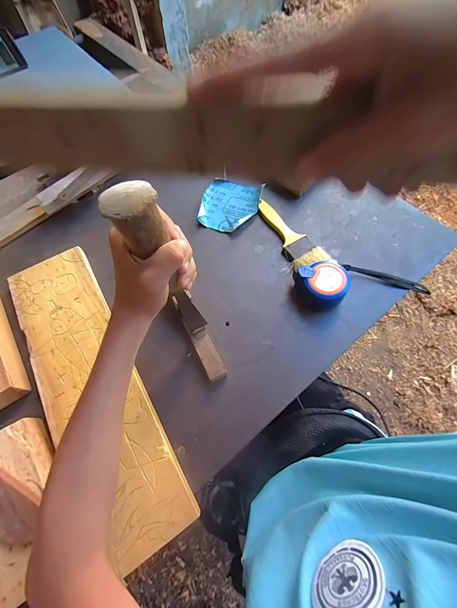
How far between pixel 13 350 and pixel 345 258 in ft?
1.62

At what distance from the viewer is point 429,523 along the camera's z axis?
189 mm

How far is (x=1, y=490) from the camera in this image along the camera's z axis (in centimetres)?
27.9

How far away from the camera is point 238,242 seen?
459 millimetres

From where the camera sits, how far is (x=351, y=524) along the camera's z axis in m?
0.23

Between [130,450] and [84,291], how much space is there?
0.23m

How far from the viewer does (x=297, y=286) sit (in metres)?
0.41

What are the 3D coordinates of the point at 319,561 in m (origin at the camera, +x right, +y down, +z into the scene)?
(0.070, 0.199, 0.218)

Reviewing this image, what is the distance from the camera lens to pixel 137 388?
0.35m

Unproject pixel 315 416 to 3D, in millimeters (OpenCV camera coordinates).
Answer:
(128, 166, 414)

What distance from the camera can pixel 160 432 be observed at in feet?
1.08

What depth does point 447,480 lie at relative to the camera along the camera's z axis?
206mm

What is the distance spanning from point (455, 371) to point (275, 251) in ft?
3.31

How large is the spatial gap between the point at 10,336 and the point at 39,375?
3.22 inches

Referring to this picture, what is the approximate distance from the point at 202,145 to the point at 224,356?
27.9cm

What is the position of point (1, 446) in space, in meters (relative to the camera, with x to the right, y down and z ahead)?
(-0.251, 0.158, 0.310)

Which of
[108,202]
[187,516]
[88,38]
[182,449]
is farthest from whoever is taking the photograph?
[88,38]

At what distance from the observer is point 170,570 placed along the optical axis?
0.85 m

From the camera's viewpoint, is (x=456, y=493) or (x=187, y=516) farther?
(x=187, y=516)

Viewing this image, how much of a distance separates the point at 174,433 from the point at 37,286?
0.29m

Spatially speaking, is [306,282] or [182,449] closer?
[182,449]

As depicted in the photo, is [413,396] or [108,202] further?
[413,396]

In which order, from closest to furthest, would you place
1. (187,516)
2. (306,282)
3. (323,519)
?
(323,519), (187,516), (306,282)
